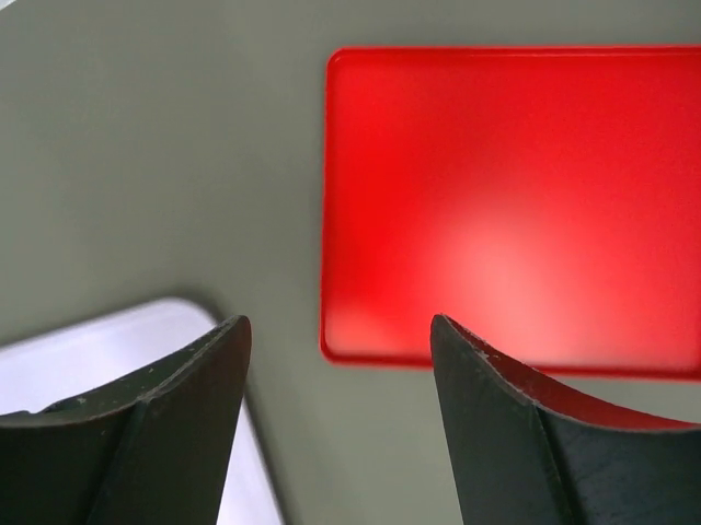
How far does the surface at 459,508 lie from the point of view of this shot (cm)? About 28.0 centimeters.
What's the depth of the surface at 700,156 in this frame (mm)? About 255 millimeters.
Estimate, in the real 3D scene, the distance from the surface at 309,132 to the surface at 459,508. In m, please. About 0.263 meters.
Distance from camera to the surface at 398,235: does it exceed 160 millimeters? Yes.
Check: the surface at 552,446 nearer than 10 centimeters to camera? Yes.
